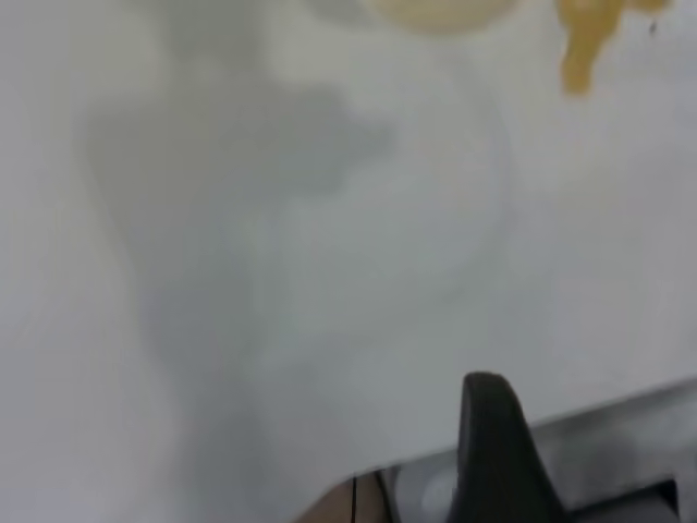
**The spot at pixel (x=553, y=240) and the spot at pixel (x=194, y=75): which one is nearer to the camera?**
the spot at pixel (x=194, y=75)

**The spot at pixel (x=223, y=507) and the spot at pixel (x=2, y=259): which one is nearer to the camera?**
the spot at pixel (x=2, y=259)

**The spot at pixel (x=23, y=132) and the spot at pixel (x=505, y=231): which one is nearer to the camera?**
the spot at pixel (x=23, y=132)

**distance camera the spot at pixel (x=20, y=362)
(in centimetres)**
41.9 centimeters

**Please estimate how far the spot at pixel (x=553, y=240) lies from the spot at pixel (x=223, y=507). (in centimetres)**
29.4 centimeters

